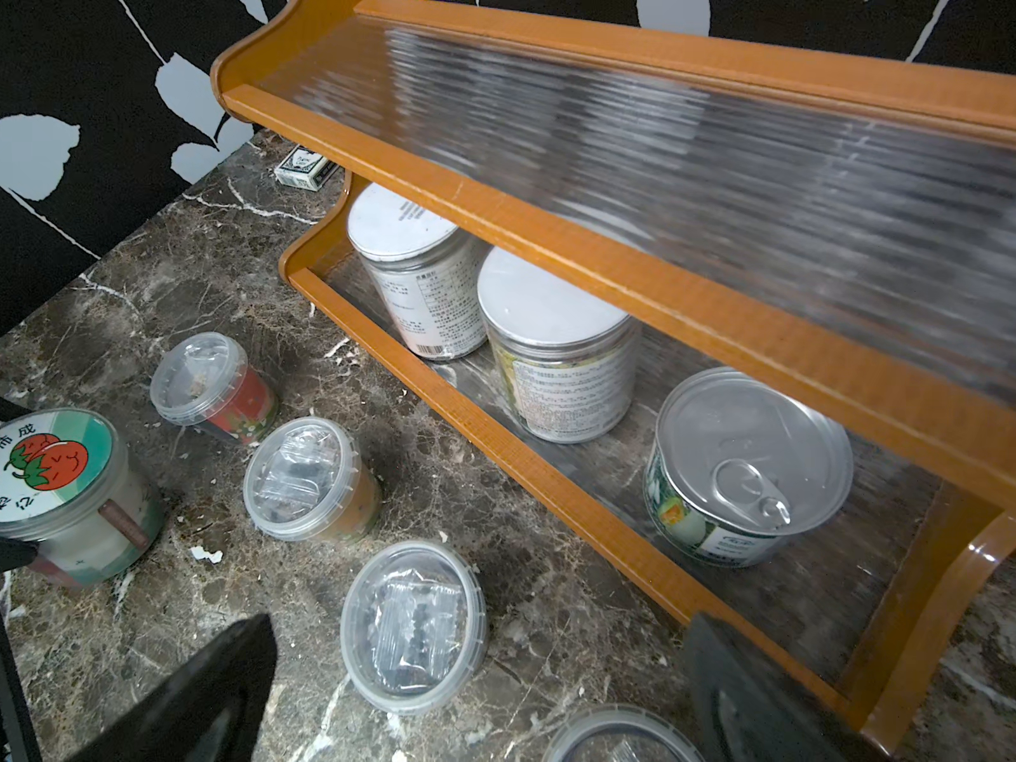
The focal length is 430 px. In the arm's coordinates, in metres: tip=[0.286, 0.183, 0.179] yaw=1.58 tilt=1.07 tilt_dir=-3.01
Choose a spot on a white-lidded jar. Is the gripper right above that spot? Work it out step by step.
White-lidded jar: at (422, 258)
Where the gripper would land: (545, 674)
Gap right in the picture ≈ -0.043 m
Gap up in the picture ≈ 0.184 m
Picture right, in the arm's axes = (cos(yaw), sin(yaw)) = (cos(1.58), sin(1.58)) = (-0.009, 1.000)
Picture up, in the arm's axes = (-sin(yaw), cos(yaw)) = (-1.000, -0.009)
Move = gap right * picture right + gap up * picture up = -0.043 * (-0.009, 1.000) + 0.184 * (-1.000, -0.009) = (-0.184, -0.045) m
Goal = tip + move = (0.286, 0.183) + (-0.184, -0.045) = (0.102, 0.138) m
Length of the move = sqrt((-0.184)^2 + (-0.045)^2) = 0.189 m
Lined up (within 0.02 m)? 0.189 >= 0.02, so no
